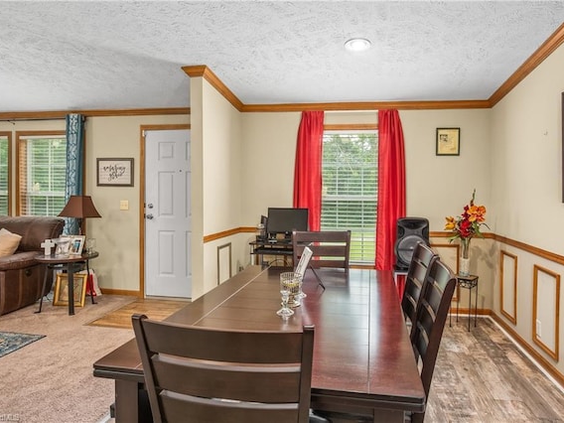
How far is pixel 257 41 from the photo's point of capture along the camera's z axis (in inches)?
103

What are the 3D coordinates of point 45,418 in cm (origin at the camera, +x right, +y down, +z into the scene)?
(-141, 124, 214)

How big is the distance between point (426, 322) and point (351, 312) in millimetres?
318

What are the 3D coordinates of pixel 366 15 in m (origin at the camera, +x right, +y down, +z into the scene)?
(0.54, -1.25, 2.20)

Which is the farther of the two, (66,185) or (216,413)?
(66,185)

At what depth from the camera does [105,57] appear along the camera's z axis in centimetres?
303

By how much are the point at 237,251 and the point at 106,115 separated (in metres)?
2.60

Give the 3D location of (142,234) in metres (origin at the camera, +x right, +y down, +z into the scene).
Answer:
(-1.87, 0.31, 4.76)

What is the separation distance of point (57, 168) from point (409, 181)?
15.7 ft

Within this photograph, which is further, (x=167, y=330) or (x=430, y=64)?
(x=430, y=64)

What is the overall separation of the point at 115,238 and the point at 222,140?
2246 millimetres

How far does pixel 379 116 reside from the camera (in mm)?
4134

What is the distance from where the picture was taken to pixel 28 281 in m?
4.24

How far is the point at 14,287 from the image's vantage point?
13.3 ft

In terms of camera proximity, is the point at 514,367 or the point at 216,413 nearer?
the point at 216,413

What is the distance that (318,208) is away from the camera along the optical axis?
14.1 feet

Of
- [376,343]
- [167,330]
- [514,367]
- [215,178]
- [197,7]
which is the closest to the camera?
[167,330]

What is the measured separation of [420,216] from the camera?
13.5 feet

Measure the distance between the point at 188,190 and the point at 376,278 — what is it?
3.09 meters

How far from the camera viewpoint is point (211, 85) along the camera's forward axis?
3437 millimetres

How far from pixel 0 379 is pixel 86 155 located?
3.11m

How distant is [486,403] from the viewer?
87.0 inches

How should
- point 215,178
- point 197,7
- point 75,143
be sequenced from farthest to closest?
point 75,143
point 215,178
point 197,7
